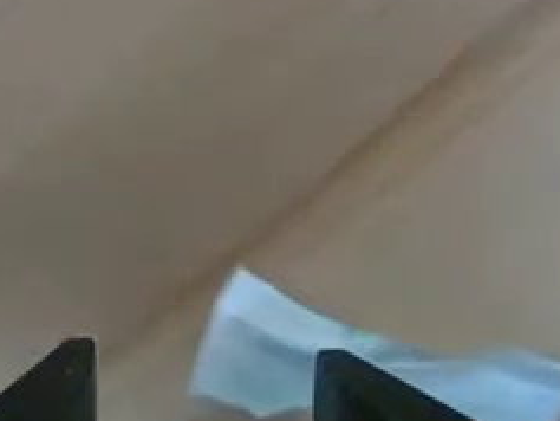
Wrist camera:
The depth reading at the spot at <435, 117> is 11.5 cm.
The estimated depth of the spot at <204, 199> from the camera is 11.5 cm.
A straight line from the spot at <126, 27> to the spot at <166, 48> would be 0.6 cm long.
